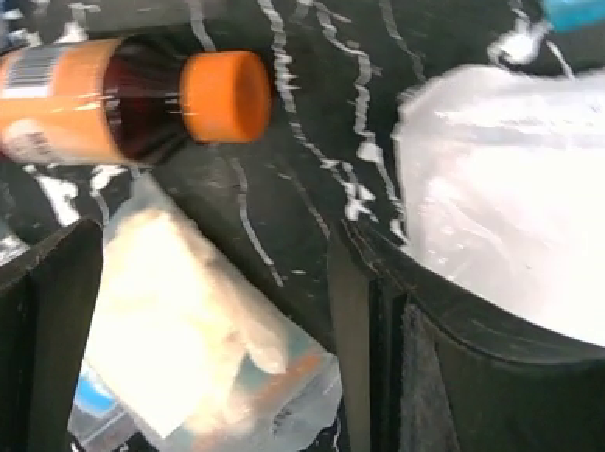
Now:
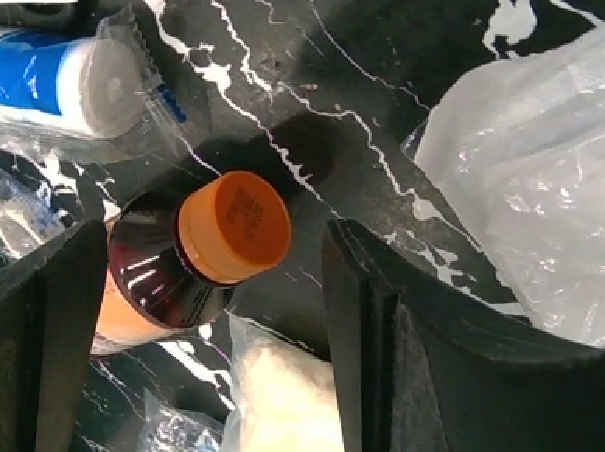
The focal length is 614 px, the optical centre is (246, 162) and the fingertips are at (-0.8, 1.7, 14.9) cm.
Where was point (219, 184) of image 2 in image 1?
[239, 56]
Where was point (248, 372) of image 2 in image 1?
[137, 227]
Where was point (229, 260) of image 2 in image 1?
[222, 121]
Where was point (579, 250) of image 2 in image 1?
[476, 224]
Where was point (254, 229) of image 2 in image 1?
[247, 106]
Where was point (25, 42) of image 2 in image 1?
out of view
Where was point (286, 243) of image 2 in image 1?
[262, 131]
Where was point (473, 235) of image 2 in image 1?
[402, 187]
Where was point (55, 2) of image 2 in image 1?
out of view
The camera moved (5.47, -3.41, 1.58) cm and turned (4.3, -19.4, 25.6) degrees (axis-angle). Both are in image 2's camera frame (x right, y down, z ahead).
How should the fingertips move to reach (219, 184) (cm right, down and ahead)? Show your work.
Match in image 1: (239, 56)
Lens distortion: small
Corrected for the turn = (239, 56) rotated by (-4.3, 19.4, -25.6) degrees = (408, 65)
Disparity in x = 408 - 219 = 189 px
Pixels from centre = 408 - 246 = 162 px
Depth = (focal length * move right - pixels from centre * move ahead) / disparity = (614 * 5.47 - 162 * 1.58) / 189 = (3358.58 - 255.96) / 189 = 3102.62 / 189 = 16.4 cm
Right of the camera = (x - centre x) * depth / focal length = (219 - 246) * 16.4 / 614 = -0.7 cm
Down from the camera = (y - centre y) * depth / focal length = (184 - 162) * 16.4 / 614 = 0.6 cm
From the fingertips = (right, down, depth) - fingertips = (-0.7, 0.6, 16.4) - (-0.8, 1.7, 14.9) = (0.1, -1.1, 1.5) cm
Is that point where the fingertips would close? no
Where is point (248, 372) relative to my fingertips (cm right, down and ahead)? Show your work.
Match in image 1: (137, 227)
Lens distortion: small
Corrected for the turn = (137, 227) rotated by (-4.3, 19.4, -25.6) degrees = (390, 269)
Disparity in x = 390 - 248 = 142 px
Pixels from centre = 390 - 246 = 144 px
Depth = (focal length * move right - pixels from centre * move ahead) / disparity = (614 * 5.47 - 144 * 1.58) / 142 = (3358.58 - 227.52) / 142 = 3131.06 / 142 = 22.0 cm
Right of the camera = (x - centre x) * depth / focal length = (248 - 246) * 22.0 / 614 = 0.1 cm
Down from the camera = (y - centre y) * depth / focal length = (372 - 162) * 22.0 / 614 = 7.5 cm
From the fingertips = (right, down, depth) - fingertips = (0.1, 7.5, 22.0) - (-0.8, 1.7, 14.9) = (0.9, 5.8, 7.1) cm
Is that point where the fingertips would close? no
